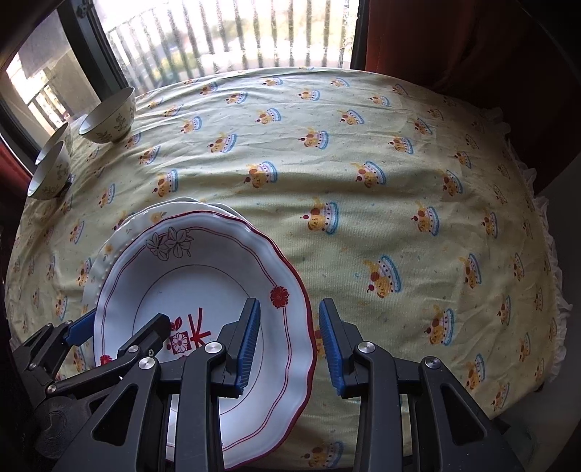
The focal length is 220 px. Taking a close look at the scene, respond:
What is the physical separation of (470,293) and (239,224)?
0.782 ft

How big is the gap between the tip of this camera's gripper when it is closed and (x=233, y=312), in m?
0.04

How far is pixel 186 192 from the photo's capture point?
0.23 meters

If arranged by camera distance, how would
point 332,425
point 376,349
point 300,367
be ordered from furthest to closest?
point 332,425 → point 300,367 → point 376,349

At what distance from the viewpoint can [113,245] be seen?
0.16 meters

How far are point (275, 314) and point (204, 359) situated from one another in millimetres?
59

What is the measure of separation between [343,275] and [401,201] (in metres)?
0.11

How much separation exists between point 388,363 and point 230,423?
10.4cm

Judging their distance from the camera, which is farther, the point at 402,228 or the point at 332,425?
the point at 402,228

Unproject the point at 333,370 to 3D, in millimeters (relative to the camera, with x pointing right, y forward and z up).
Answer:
(18, 79, -49)

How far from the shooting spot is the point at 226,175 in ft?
0.75

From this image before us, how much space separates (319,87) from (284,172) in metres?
0.21

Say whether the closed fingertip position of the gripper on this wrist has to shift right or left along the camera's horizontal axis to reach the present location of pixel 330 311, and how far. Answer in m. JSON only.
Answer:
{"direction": "right", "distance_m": 0.020}

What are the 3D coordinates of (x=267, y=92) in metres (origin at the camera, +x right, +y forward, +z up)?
(-0.034, 0.297, 0.253)

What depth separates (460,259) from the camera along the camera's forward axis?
0.19m

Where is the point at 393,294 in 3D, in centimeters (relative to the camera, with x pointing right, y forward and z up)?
(9.6, 18.5, -4.1)

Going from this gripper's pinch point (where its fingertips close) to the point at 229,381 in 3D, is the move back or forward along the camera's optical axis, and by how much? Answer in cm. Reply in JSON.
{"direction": "back", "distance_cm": 6.3}

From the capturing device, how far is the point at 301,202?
21.9 centimetres

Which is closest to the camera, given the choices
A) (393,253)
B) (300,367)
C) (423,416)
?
(423,416)

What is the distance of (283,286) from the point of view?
12.3 centimetres

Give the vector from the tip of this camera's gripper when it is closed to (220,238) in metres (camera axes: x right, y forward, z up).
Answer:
(-0.046, 0.015, 0.043)

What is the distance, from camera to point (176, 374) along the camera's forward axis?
66 mm

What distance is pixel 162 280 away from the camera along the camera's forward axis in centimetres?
15.7

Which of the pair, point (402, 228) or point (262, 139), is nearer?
point (402, 228)

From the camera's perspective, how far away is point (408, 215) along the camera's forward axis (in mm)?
209

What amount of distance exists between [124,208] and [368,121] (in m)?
0.35

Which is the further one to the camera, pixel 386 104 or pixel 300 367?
pixel 386 104
